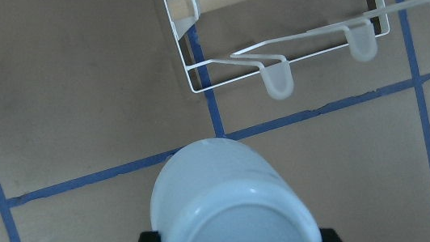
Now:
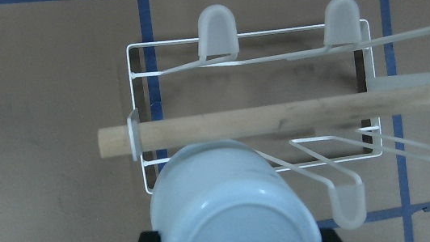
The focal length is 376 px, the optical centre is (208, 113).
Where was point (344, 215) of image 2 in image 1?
[360, 49]
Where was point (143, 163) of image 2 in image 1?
[186, 68]
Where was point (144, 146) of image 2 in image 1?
[202, 7]
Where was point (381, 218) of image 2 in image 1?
[395, 91]
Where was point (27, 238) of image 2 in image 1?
[102, 144]
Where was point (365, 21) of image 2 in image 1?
out of view
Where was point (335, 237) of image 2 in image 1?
on the gripper
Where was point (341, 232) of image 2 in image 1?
[362, 107]
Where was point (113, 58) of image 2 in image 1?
out of view
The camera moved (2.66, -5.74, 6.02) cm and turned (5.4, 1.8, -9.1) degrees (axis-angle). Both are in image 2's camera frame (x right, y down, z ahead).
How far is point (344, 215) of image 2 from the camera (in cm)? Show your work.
Match in image 1: (360, 49)
Lens distortion: small
Without the rotation = (360, 49) rotated by (-5.4, -1.8, 9.1) degrees = (350, 109)
Parallax in y = 109 - 215 = -106 px
Pixels from centre = 109 - 113 = -4 px
Depth = (focal length * move down - pixels from centre * move ahead) / parallax = (376 * (-5.74) - (-4) * 6.02) / (-106) = (-2158.24 - (-24.08)) / (-106) = -2134.16 / (-106) = 20.1 cm
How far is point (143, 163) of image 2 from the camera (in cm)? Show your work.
Match in image 1: (186, 68)
Lens distortion: small
Without the rotation = (186, 68) rotated by (-5.4, -1.8, 9.1) degrees = (179, 100)
Parallax in y = 100 - 163 = -63 px
Pixels from centre = 100 - 113 = -13 px
Depth = (focal length * move down - pixels from centre * move ahead) / parallax = (376 * (-5.74) - (-13) * 6.02) / (-63) = (-2158.24 - (-78.26)) / (-63) = -2079.98 / (-63) = 33.0 cm
